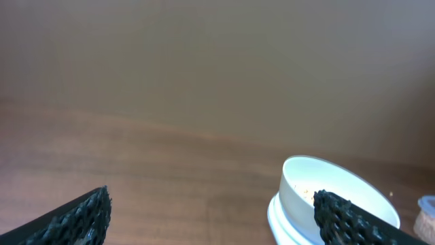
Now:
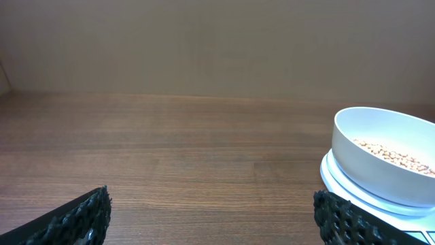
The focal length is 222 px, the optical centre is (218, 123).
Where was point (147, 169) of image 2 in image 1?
hidden
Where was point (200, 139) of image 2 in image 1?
[157, 171]
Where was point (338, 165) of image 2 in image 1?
[284, 210]
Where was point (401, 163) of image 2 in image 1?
hidden
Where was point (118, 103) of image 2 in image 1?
[74, 121]
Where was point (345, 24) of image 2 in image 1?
[300, 81]
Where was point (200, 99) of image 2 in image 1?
[162, 128]
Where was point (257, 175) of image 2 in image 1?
[209, 214]
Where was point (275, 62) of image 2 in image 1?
[238, 104]
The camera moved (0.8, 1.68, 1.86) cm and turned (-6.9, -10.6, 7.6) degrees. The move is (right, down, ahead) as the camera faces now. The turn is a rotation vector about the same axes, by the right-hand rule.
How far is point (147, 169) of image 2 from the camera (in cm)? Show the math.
Same point in image 1: hidden, so can't triangulate
Estimated depth ≈ 35.3 cm
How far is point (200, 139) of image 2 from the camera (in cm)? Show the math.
Same point in image 1: (157, 171)
Lens distortion: small
With the camera's turn undone = (157, 171) rotated by (6.9, 10.6, -7.6) degrees = (205, 147)
Parallax in y = 147 − 139 = 8 px, too small to triangulate
Estimated depth ≈ 43.2 cm
